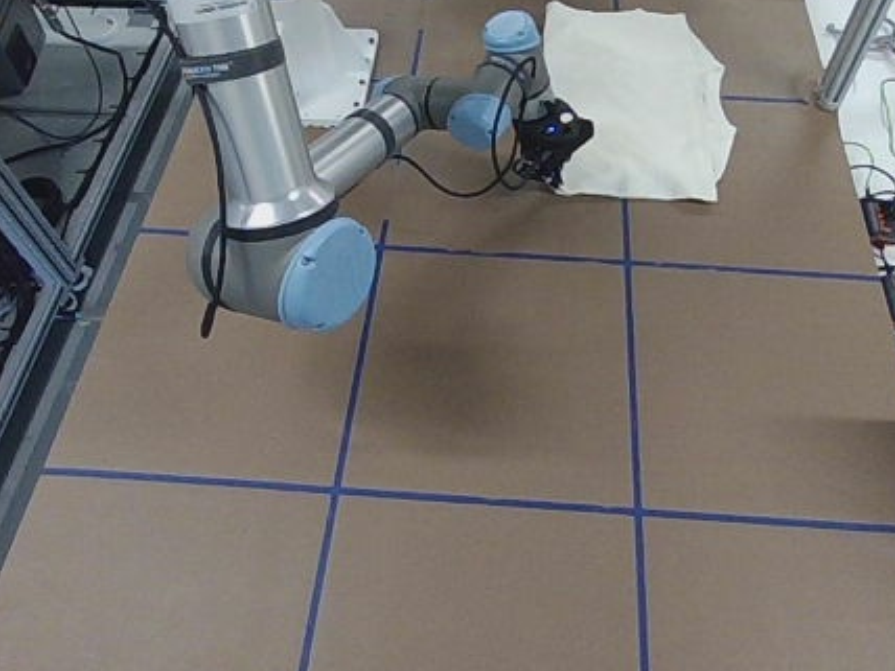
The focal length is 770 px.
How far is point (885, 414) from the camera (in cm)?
108.9
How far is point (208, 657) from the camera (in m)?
0.911
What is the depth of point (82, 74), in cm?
259.8
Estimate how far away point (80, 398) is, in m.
1.103
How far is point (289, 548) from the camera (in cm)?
98.3
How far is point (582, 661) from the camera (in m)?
0.910
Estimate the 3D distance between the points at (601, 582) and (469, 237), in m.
0.569
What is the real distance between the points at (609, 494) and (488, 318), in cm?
31.7
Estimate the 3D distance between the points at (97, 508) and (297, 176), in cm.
59.3
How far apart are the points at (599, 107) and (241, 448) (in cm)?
85.6
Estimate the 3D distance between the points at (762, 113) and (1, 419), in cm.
188.6
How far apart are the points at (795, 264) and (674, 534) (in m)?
0.500
